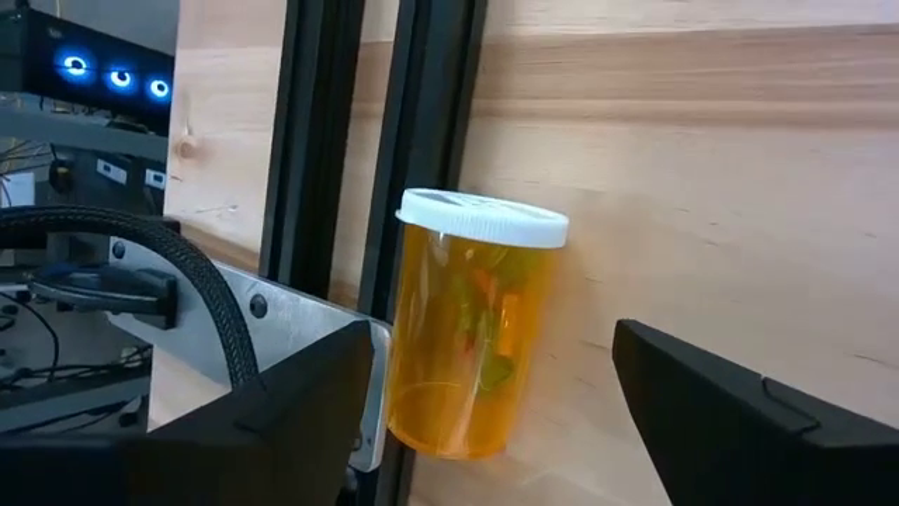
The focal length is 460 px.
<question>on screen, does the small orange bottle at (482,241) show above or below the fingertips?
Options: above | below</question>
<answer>above</answer>
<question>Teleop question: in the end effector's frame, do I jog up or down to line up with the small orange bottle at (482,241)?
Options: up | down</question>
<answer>up</answer>
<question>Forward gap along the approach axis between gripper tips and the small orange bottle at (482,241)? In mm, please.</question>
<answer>8 mm</answer>
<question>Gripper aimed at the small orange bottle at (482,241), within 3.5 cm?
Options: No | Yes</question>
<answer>Yes</answer>
